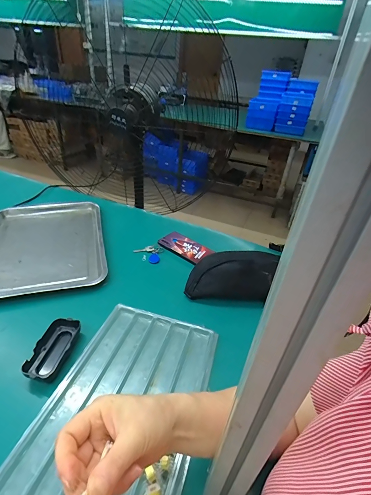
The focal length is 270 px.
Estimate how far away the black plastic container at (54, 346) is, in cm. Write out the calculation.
Edges: (72, 319), (33, 379)
Real span across the view: about 12.2 cm
Span in pixels = sqrt((72 - 33)^2 + (379 - 319)^2) = 72 px
Depth = focal length * real span / span in pixels = 270 * 12.2 / 72 = 45.8 cm
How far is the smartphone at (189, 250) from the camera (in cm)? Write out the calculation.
Edges: (157, 242), (214, 252)
Real span across the view: about 15.6 cm
Span in pixels = sqrt((214 - 157)^2 + (252 - 242)^2) = 58 px
Depth = focal length * real span / span in pixels = 270 * 15.6 / 58 = 72.6 cm
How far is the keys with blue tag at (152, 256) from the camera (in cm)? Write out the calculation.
Edges: (133, 250), (159, 258)
Real span across the view: about 7.2 cm
Span in pixels = sqrt((159 - 133)^2 + (258 - 250)^2) = 27 px
Depth = focal length * real span / span in pixels = 270 * 7.2 / 27 = 72.0 cm
